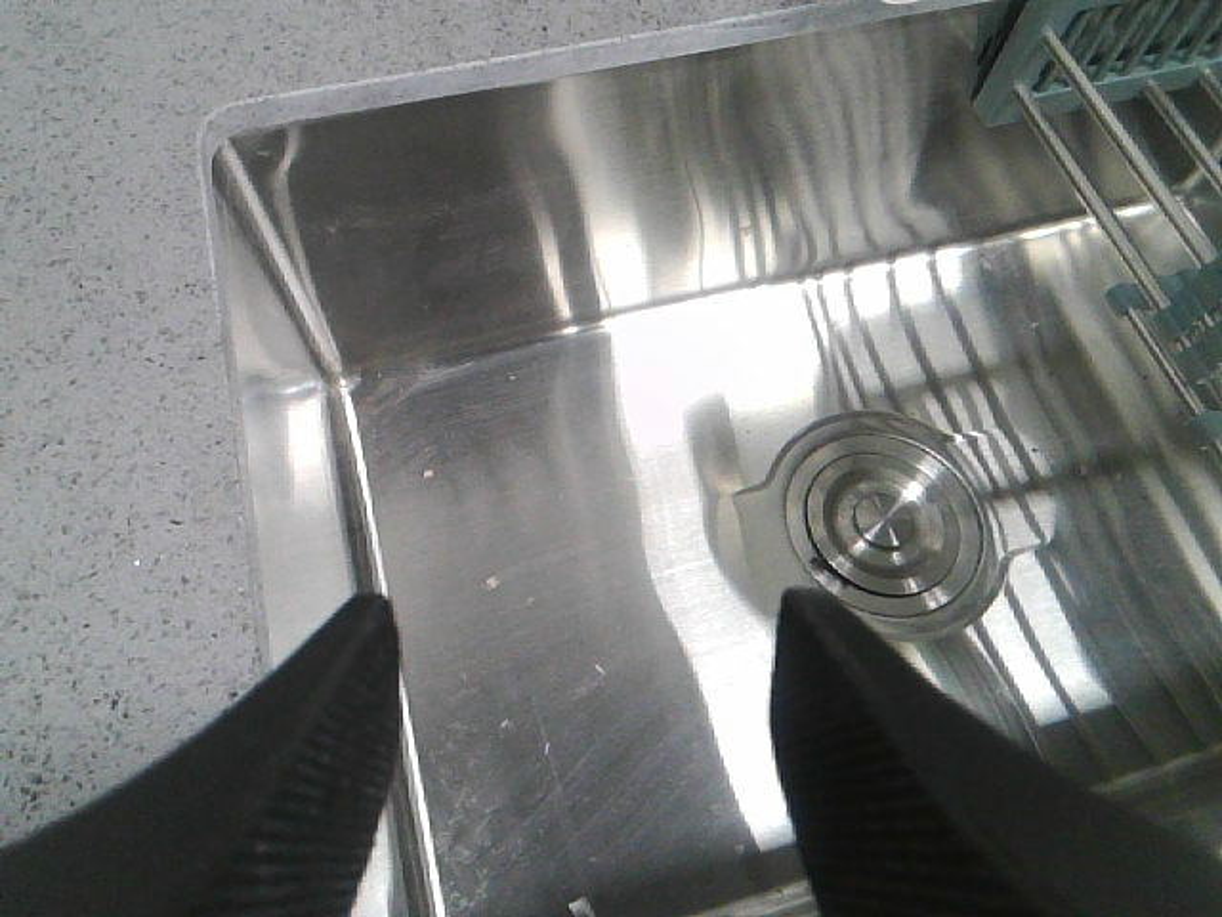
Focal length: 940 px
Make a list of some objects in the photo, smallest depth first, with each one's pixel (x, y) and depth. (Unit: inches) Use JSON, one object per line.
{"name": "green dish rack", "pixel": [1037, 60], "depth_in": 17.9}
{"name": "stainless steel sink", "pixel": [581, 362], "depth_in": 21.6}

